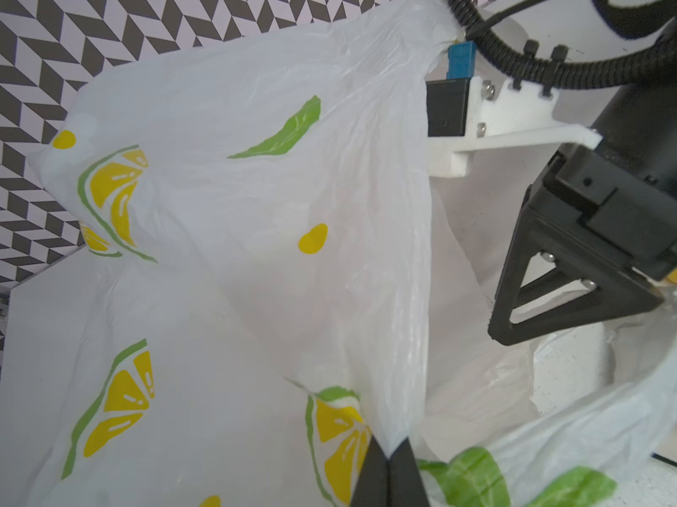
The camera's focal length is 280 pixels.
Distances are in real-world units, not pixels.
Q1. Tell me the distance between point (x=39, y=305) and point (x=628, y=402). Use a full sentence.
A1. Measured in 3D, the distance from point (x=39, y=305) to point (x=628, y=402) is 60.6 centimetres.

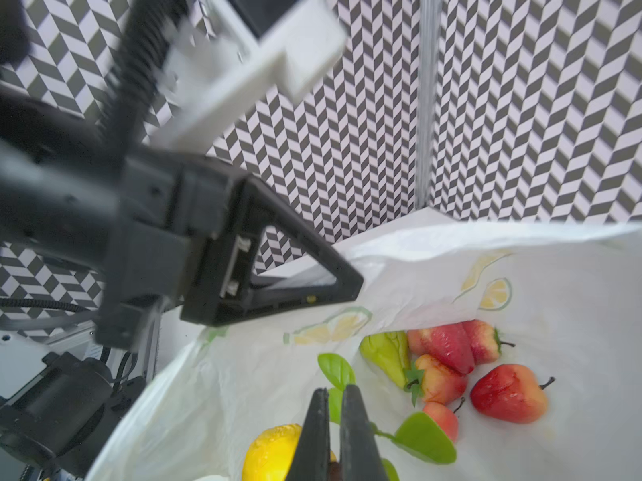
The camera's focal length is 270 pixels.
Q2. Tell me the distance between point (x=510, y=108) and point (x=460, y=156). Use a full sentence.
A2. Measured in 3D, the distance from point (x=510, y=108) to point (x=460, y=156) is 13.5 centimetres.

